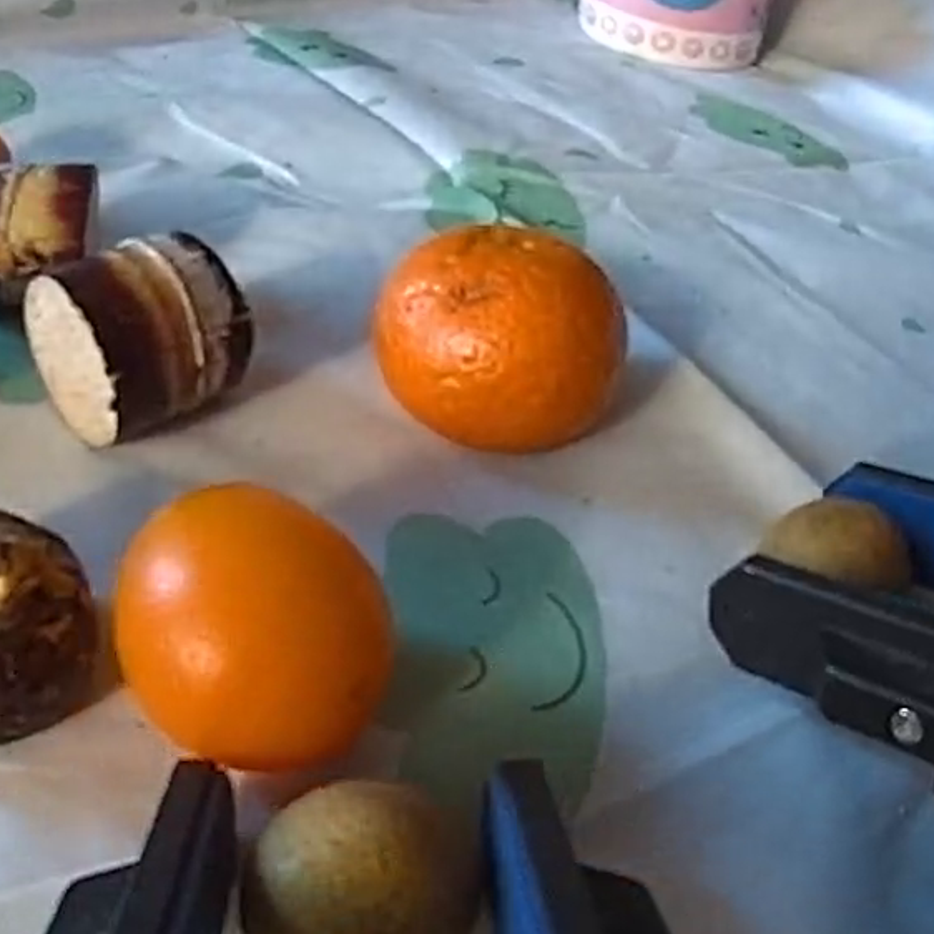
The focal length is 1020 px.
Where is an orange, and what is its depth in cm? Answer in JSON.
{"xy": [250, 609], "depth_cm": 11.6}
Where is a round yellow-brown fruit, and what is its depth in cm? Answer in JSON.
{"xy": [361, 888], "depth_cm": 9.7}
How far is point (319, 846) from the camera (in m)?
0.100
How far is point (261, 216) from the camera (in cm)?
24.2
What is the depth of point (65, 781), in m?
0.129
